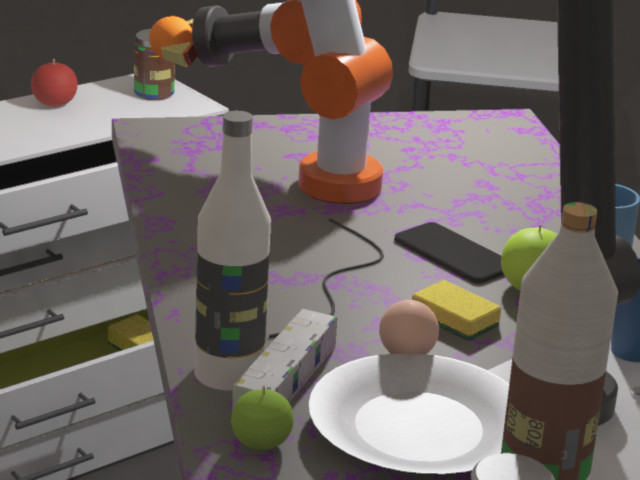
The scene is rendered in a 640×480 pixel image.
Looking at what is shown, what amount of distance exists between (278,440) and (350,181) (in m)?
0.62

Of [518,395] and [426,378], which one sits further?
[426,378]

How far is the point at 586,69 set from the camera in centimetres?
157.4

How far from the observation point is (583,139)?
1593mm

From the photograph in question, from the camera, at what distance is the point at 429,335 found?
1769 mm

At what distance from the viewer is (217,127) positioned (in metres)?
2.39

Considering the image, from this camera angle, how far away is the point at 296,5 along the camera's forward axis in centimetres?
212.9

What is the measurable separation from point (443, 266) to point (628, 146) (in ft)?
8.22

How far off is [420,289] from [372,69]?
0.33 m

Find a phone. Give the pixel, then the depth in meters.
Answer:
(452,251), 2.036 meters

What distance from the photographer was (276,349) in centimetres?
172.7

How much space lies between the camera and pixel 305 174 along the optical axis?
2174 mm

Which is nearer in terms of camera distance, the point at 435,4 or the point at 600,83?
the point at 600,83

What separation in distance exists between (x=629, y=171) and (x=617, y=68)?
2.682 feet

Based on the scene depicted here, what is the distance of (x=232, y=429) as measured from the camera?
165.4 centimetres

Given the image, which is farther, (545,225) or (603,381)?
(545,225)

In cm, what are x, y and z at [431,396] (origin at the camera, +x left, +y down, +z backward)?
(-12.0, 16.8, -172.4)

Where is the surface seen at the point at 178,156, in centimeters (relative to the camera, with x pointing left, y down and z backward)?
(20.1, -11.9, -228.4)
